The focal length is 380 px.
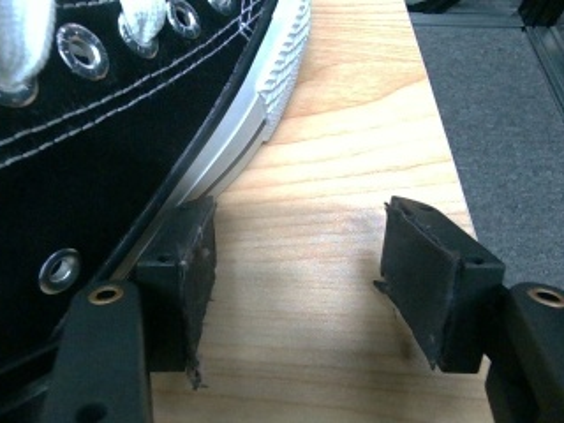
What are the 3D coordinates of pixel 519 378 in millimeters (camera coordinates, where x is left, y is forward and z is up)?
(-38, 63, -27)

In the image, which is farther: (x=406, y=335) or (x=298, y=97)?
(x=298, y=97)

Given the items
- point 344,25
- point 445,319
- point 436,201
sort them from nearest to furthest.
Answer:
point 445,319, point 436,201, point 344,25

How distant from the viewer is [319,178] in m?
0.126

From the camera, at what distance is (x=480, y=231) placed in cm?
81.7

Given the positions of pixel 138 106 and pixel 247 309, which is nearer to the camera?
pixel 138 106

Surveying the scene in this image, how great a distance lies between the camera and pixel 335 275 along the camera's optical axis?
10.9 cm

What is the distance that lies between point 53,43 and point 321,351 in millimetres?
88

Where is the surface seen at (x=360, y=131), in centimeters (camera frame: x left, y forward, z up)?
(-2.7, 13.7, 2.8)

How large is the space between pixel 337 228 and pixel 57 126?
0.264ft

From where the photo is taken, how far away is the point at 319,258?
4.40 inches

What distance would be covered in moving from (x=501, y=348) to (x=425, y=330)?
0.52 inches

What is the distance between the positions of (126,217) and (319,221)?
60mm

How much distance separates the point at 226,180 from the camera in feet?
0.377

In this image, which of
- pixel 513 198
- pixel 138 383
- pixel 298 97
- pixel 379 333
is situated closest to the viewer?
pixel 138 383

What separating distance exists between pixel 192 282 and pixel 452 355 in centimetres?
5.0

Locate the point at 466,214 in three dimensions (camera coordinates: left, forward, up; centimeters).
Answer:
(-5.7, 12.2, -0.1)

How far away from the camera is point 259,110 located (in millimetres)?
111

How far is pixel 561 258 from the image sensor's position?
796 millimetres

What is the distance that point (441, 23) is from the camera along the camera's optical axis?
3.791 feet

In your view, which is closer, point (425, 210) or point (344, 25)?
point (425, 210)

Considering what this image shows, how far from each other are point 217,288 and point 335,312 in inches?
1.29

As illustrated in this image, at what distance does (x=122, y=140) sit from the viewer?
0.072m
